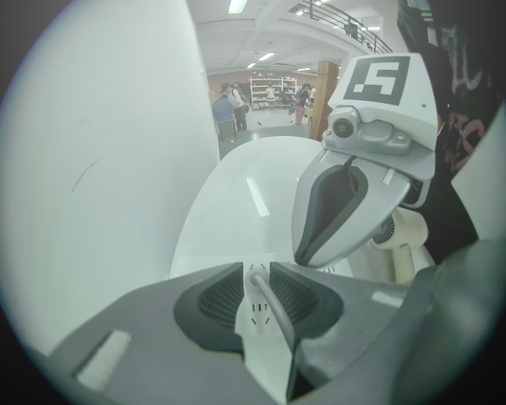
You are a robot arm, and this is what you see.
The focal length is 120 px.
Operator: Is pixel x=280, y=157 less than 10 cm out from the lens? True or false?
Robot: false
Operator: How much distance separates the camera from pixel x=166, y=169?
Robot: 23.5 cm
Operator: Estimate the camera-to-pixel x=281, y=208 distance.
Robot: 20.6 cm
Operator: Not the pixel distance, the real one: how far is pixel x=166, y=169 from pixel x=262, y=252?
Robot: 27.3 cm
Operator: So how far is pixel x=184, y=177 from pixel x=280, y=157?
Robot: 29.6 cm
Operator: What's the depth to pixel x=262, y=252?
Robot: 15.7 cm
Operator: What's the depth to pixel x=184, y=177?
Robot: 33.3 cm
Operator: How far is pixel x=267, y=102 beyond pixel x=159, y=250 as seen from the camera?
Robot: 352.7 cm
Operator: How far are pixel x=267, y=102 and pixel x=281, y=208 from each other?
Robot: 513.6 cm
